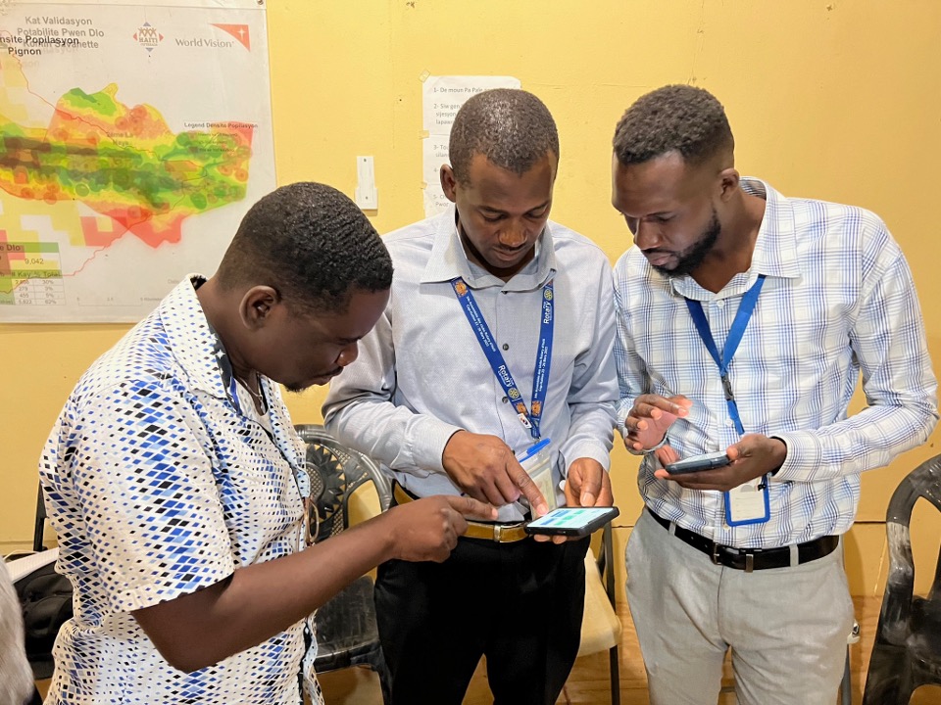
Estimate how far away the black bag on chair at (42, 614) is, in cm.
199.3
